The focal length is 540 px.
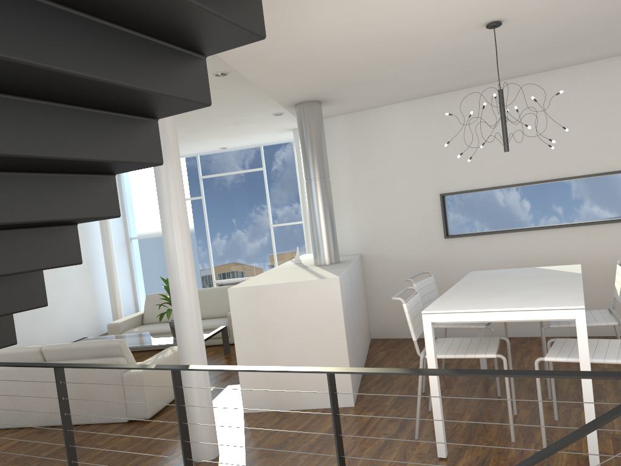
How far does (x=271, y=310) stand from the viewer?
3.52 metres

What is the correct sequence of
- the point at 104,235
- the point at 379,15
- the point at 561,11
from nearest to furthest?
the point at 379,15, the point at 561,11, the point at 104,235

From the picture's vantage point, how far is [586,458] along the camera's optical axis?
2.45 metres

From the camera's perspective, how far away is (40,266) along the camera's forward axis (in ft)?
6.69

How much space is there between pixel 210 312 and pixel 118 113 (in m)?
4.71

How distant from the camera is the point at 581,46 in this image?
147 inches

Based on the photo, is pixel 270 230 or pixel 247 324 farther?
pixel 270 230

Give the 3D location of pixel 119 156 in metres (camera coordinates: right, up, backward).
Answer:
(-0.63, 0.30, -1.79)

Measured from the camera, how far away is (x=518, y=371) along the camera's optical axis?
1.59m

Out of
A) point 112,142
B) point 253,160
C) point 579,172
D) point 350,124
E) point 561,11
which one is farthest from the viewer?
point 253,160

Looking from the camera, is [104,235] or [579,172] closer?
[579,172]

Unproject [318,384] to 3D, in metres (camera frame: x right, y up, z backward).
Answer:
(0.05, -0.89, -3.50)

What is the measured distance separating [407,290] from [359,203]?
0.96 metres

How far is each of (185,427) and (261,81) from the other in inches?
92.8

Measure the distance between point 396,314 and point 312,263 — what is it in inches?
39.4

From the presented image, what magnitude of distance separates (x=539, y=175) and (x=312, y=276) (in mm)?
2219

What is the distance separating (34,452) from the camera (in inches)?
132

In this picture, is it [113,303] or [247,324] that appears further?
[113,303]

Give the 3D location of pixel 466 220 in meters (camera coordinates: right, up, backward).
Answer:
(1.41, 0.24, -4.87)

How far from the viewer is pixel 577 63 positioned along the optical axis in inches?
167

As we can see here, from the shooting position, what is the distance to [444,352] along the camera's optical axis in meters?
2.85

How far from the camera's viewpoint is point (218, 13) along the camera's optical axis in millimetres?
1506

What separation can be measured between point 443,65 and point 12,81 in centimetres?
310
